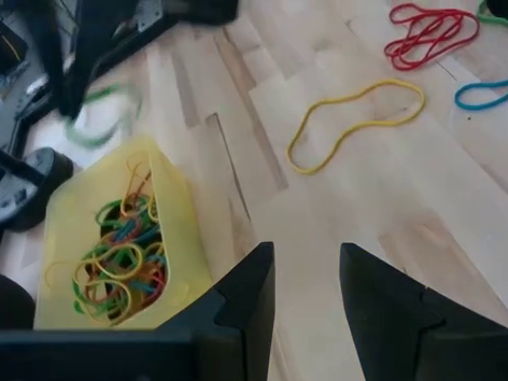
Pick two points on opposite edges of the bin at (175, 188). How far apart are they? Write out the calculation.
Actual size: about 14.7 cm
Edges: (44, 233), (199, 233)
Apparent size = 199 - 44 = 155 px
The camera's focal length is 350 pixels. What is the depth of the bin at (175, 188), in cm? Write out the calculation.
Distance = focal length * actual size / apparent size = 350 * 14.7 / 155 = 33.2 cm
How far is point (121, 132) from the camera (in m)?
0.485
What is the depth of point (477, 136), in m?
0.256
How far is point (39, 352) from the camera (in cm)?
3.5
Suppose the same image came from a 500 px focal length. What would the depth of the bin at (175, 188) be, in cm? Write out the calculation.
Distance = focal length * actual size / apparent size = 500 * 14.7 / 155 = 47.4 cm
